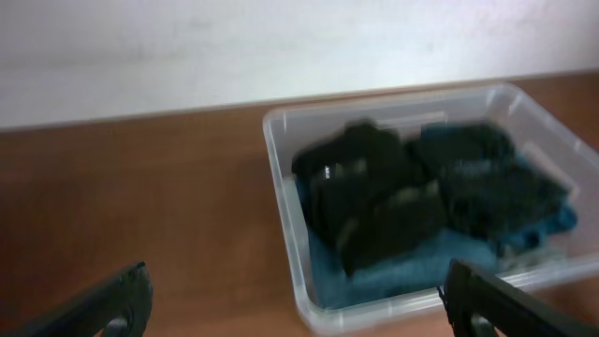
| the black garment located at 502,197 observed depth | 324 mm. |
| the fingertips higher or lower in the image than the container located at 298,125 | Lower. |
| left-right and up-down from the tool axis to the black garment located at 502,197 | 216 mm right, then 97 mm down. |
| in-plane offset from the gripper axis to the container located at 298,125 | 5 mm left, then 63 mm down. |
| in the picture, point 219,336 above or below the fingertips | Below. |
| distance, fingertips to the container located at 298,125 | 351 mm. |
